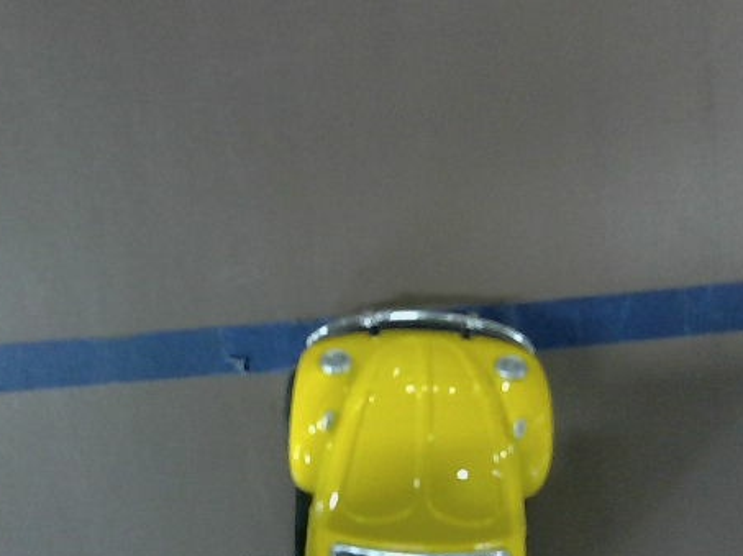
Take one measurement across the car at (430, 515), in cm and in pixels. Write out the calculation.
True size ≈ 4.1 cm
Edges: (305, 515), (525, 515)
Size in the image = 525 - 305 = 220 px
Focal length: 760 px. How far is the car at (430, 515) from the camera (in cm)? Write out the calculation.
Depth = focal length × true size / size in the image = 760 × 4.1 / 220 = 14.2 cm
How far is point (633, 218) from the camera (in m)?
0.157
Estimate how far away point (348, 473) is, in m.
0.140
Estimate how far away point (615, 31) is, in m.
0.150
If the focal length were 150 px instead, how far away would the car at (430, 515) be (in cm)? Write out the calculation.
Depth = focal length × true size / size in the image = 150 × 4.1 / 220 = 2.8 cm
